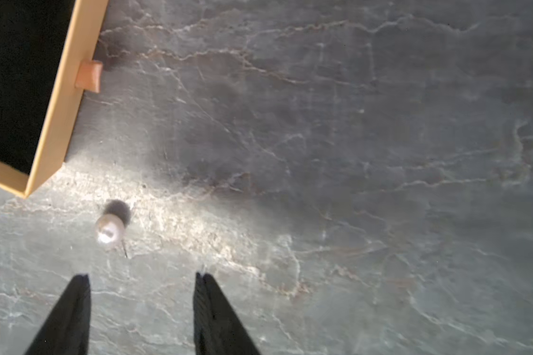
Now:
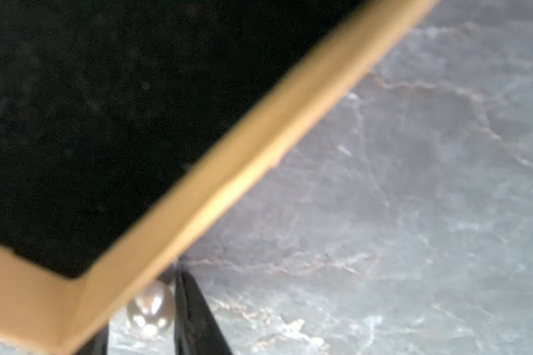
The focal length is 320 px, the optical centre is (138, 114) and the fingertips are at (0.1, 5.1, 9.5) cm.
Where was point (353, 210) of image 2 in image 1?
[209, 139]
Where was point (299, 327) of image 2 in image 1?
[230, 255]
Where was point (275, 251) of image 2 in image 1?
[177, 181]
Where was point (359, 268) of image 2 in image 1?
[241, 187]
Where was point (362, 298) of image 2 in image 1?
[261, 216]
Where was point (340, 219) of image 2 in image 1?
[204, 148]
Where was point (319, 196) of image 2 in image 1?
[182, 134]
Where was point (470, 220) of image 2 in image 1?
[292, 131]
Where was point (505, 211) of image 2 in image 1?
[311, 118]
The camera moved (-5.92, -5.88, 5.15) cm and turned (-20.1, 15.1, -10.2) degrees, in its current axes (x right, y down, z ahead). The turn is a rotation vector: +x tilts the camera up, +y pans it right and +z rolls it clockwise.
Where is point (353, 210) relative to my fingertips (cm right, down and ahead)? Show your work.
Same point in image 1: (209, 139)
Lens distortion: small
Without the rotation = (209, 139) rotated by (20.1, -15.1, 10.2) degrees = (129, 30)
Shift in x = 129 - 353 = -224 px
Pixels from centre = 129 - 138 = -9 px
Depth = (focal length · move right - pixels from centre · move ahead) / shift = (320 · (-5.92) - (-9) · 5.15) / (-224) = (-1894.4 - (-46.35)) / (-224) = -1848.05 / (-224) = 8.3 cm
Right of the camera ≈ 5.6 cm
Down from the camera ≈ 2.3 cm
Offset = (right, down, depth) - fingertips = (5.6, 2.3, 8.3) - (0.1, 5.1, 9.5) = (5.5, -2.8, -1.2) cm
If I closed now, would that point be between the fingertips? no
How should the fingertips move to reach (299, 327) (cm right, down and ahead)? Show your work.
Same point in image 1: (230, 255)
Lens distortion: small
Without the rotation = (230, 255) rotated by (20.1, -15.1, 10.2) degrees = (125, 137)
Shift in y = 137 - 327 = -190 px
Pixels from centre = 137 - 114 = 23 px
Depth = (focal length · move down - pixels from centre · move ahead) / shift = (320 · (-5.88) - 23 · 5.15) / (-190) = (-1881.6 - 118.45) / (-190) = -2000.05 / (-190) = 10.5 cm
Right of the camera ≈ 5.3 cm
Down from the camera ≈ 6.5 cm
Offset = (right, down, depth) - fingertips = (5.3, 6.5, 10.5) - (0.1, 5.1, 9.5) = (5.2, 1.4, 1.0) cm
If I closed now, would that point be between the fingertips? no
